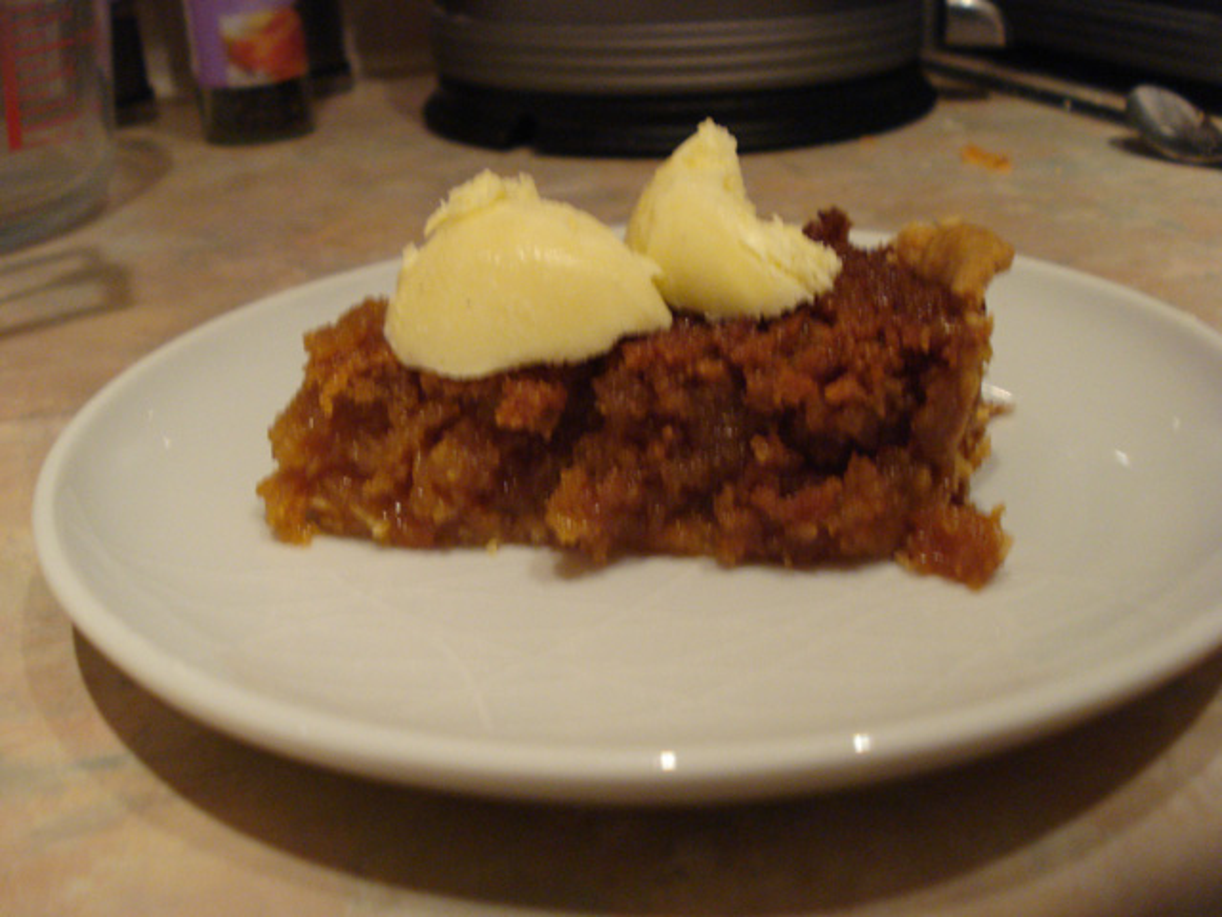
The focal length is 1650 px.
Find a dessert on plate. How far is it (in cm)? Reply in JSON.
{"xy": [653, 386], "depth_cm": 26.8}
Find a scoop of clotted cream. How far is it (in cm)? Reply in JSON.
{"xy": [516, 283], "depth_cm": 26.7}
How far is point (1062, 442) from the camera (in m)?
0.28
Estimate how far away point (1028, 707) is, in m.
0.20
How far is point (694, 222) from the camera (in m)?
0.27
